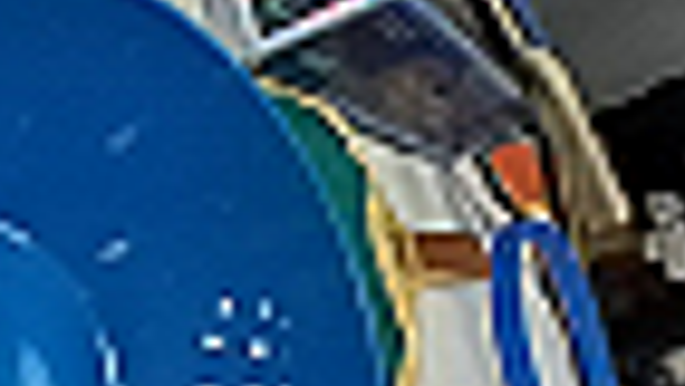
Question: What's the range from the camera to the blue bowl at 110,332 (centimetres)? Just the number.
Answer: 24.2

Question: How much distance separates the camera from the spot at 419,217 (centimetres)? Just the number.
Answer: 53.2

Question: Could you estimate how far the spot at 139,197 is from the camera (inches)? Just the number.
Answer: 9.3

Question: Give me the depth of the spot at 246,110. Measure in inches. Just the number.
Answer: 9.2

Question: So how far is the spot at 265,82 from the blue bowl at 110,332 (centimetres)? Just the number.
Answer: 16.7

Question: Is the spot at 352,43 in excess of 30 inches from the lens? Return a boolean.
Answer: false

